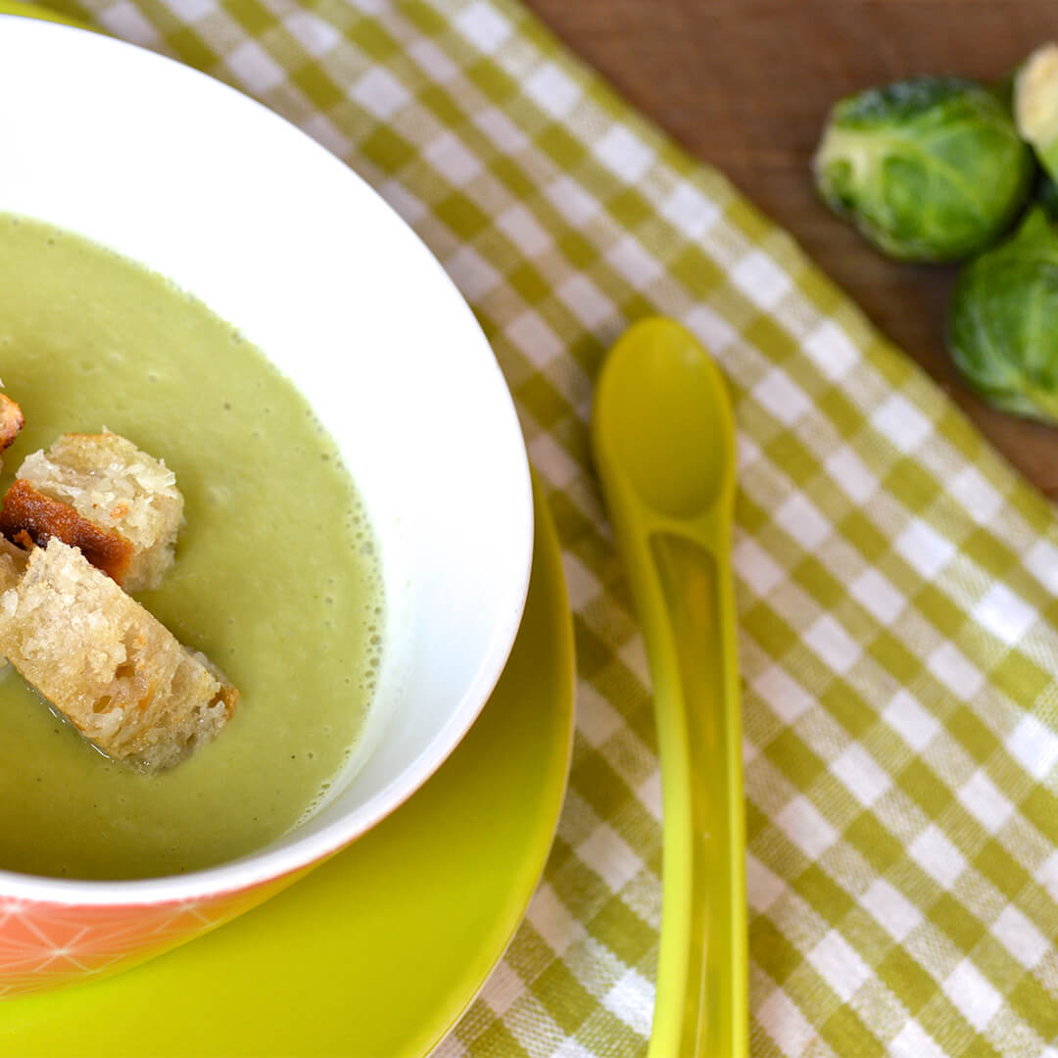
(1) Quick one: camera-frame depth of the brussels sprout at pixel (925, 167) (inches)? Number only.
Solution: 12.8
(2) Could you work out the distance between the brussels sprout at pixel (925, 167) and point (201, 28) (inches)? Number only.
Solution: 5.0
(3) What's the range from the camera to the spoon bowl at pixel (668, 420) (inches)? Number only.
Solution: 11.8
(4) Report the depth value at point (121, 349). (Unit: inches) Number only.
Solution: 10.2
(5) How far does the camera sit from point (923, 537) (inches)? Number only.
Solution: 12.2
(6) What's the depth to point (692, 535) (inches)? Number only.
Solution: 11.4
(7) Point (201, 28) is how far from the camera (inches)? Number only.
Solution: 12.0
